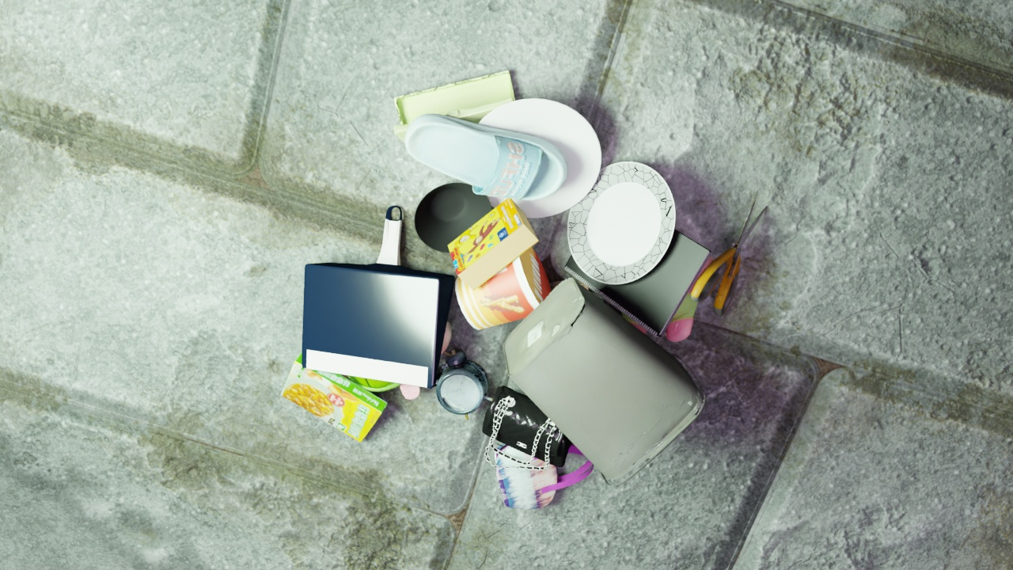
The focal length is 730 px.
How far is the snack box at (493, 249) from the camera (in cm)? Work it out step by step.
Endpoints: (455, 272), (527, 218)
True size ~ 13.8 cm
Size in pixels = sqrt((527 - 455)**2 + (272 - 218)**2) = 90 px
Distance from the camera = focal length * true size / size in pixels = 730 * 13.8 / 90 = 111.9 cm
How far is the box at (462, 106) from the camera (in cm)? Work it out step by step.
Endpoints: (393, 128), (515, 98)
True size ~ 19.2 cm
Size in pixels = sqrt((515 - 393)**2 + (128 - 98)**2) = 126 px
Distance from the camera = focal length * true size / size in pixels = 730 * 19.2 / 126 = 111.2 cm
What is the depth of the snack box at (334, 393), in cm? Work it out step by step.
Endpoints: (290, 371), (376, 422)
True size ~ 17.2 cm
Size in pixels = sqrt((376 - 290)**2 + (422 - 371)**2) = 100 px
Distance from the camera = focal length * true size / size in pixels = 730 * 17.2 / 100 = 125.6 cm
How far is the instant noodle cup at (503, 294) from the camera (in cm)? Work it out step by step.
Endpoints: (461, 312), (546, 275)
True size ~ 14.8 cm
Size in pixels = sqrt((546 - 461)**2 + (312 - 275)**2) = 93 px
Distance from the camera = focal length * true size / size in pixels = 730 * 14.8 / 93 = 116.2 cm
